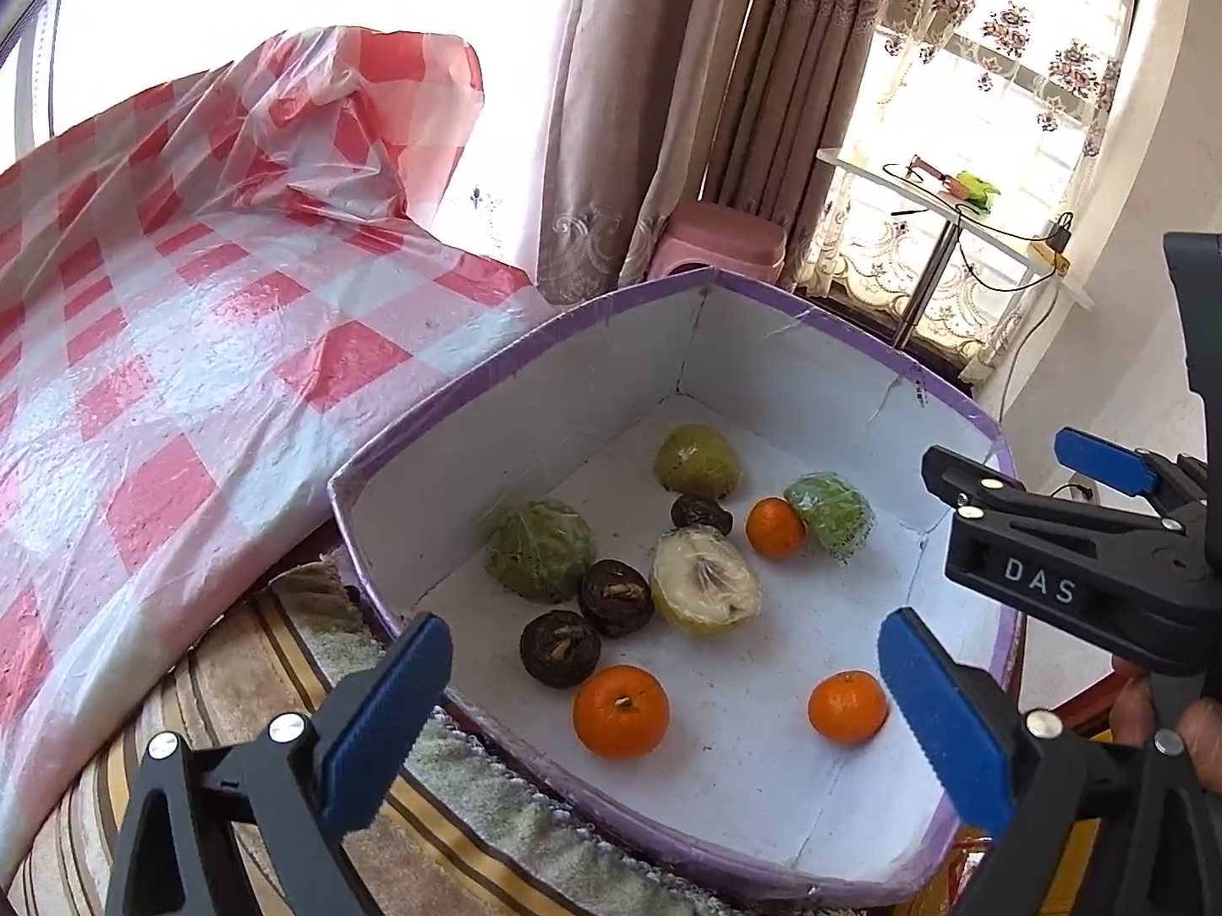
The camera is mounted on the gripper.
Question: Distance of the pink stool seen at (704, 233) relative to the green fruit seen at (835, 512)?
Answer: 93.2 cm

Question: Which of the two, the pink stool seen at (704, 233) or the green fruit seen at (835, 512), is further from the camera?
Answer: The pink stool

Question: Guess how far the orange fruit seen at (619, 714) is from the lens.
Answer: 20.5 cm

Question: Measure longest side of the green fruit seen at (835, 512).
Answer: 5.7 cm

